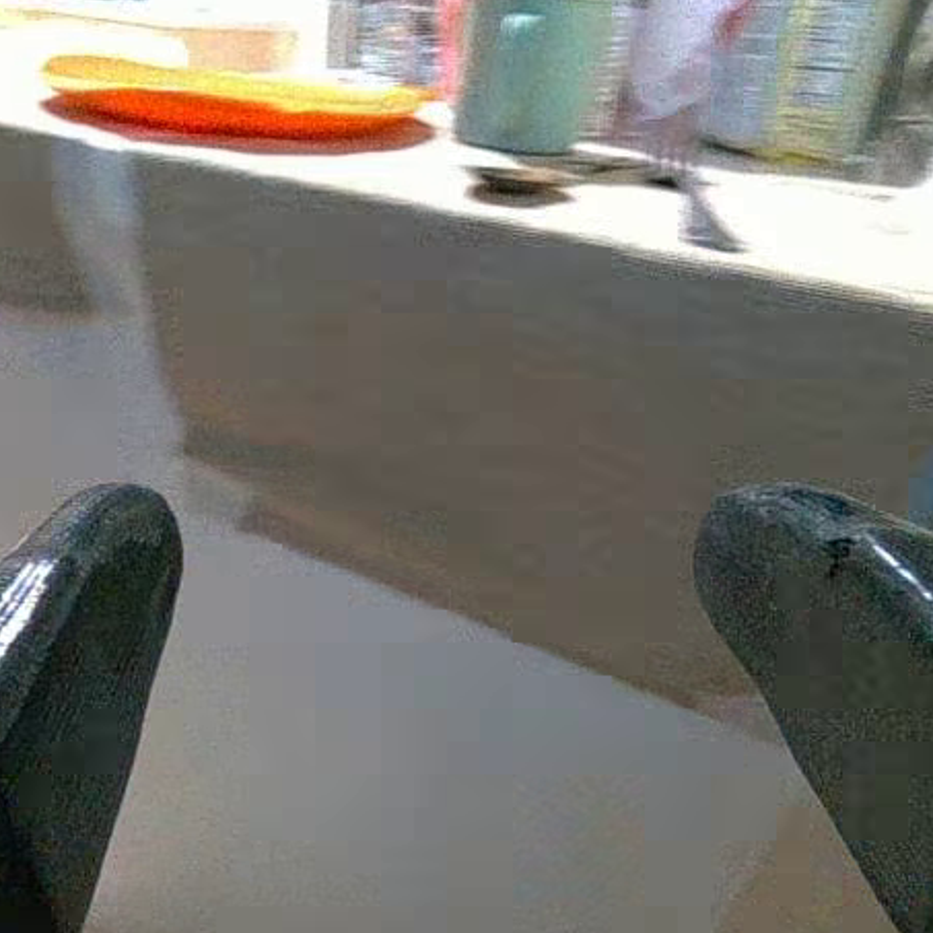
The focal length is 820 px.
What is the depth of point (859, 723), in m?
0.076
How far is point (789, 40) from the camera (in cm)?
49.3
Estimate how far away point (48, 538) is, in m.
0.079
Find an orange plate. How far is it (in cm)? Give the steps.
Location: (95, 77)
Edge pixels: (48, 84), (401, 119)
Size in the image = √((401 - 48)² + (119 - 84)²) = 355 px
Physical size ≈ 17.1 cm
Distance = focal length · physical size / size in the image = 820 · 17.1 / 355 = 39.5 cm
